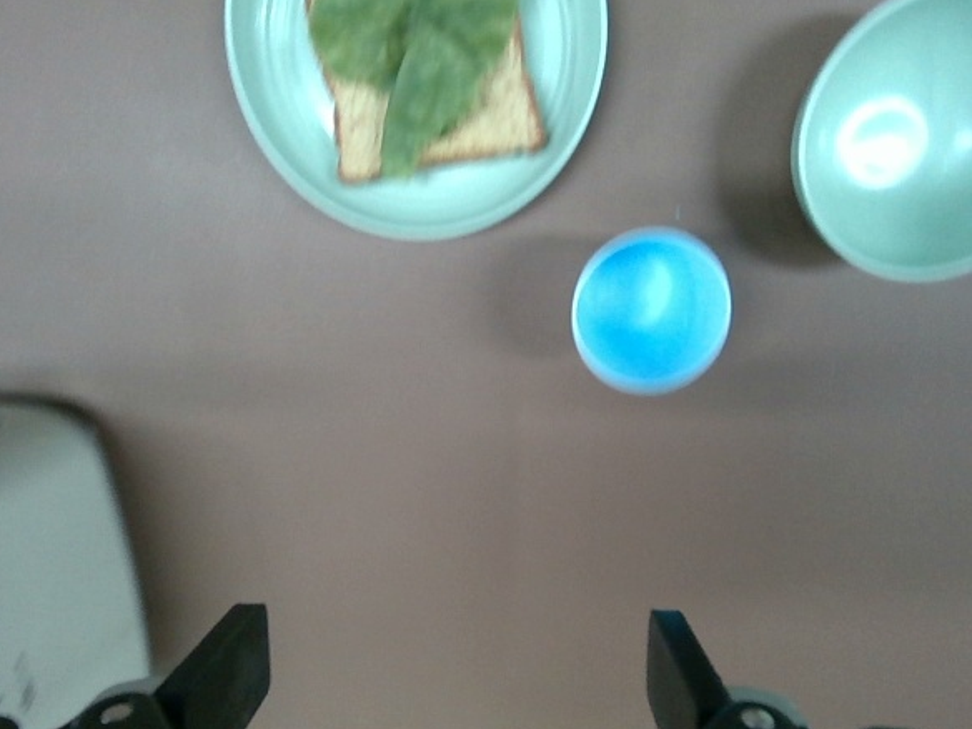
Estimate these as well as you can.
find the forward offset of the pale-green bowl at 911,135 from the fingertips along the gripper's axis approximately 7.8 in
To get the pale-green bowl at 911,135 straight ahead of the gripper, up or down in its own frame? up
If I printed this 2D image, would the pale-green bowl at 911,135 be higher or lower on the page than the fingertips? higher
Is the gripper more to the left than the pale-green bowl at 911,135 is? yes
